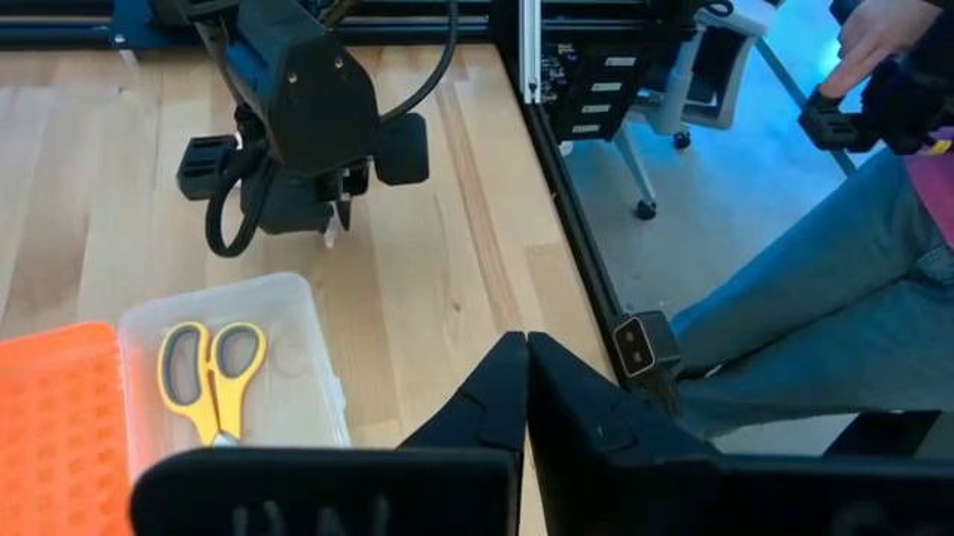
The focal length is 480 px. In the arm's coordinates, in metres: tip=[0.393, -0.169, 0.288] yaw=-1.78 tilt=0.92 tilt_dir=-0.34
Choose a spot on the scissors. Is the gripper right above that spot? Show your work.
Scissors: at (210, 408)
Where the gripper would land: (430, 504)
Offset right in the image ≈ -0.163 m
Offset up in the image ≈ 0.057 m
Image right, in the arm's axes = (cos(yaw), sin(yaw)) = (cos(-1.78), sin(-1.78)) = (-0.208, -0.978)
Image up, in the arm's axes = (-sin(yaw), cos(yaw)) = (0.978, -0.208)
Move = offset right * image right + offset up * image up = -0.163 * (-0.208, -0.978) + 0.057 * (0.978, -0.208) = (0.090, 0.148) m
New position = tip + move = (0.393, -0.169) + (0.090, 0.148) = (0.483, -0.021) m
Distance to move = sqrt(0.090^2 + 0.148^2) = 0.173 m
Lined up (within 0.02 m)? 0.173 >= 0.02, so no
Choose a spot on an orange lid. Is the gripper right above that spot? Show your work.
Orange lid: at (64, 466)
Where the gripper would land: (430, 504)
Offset right in the image ≈ -0.246 m
Offset up in the image ≈ 0.016 m
Image right, in the arm's axes = (cos(yaw), sin(yaw)) = (cos(-1.78), sin(-1.78)) = (-0.208, -0.978)
Image up, in the arm's axes = (-sin(yaw), cos(yaw)) = (0.978, -0.208)
Move = offset right * image right + offset up * image up = -0.246 * (-0.208, -0.978) + 0.016 * (0.978, -0.208) = (0.067, 0.237) m
New position = tip + move = (0.393, -0.169) + (0.067, 0.237) = (0.460, 0.068) m
Distance to move = sqrt(0.067^2 + 0.237^2) = 0.246 m
Lined up (within 0.02 m)? 0.246 >= 0.02, so no
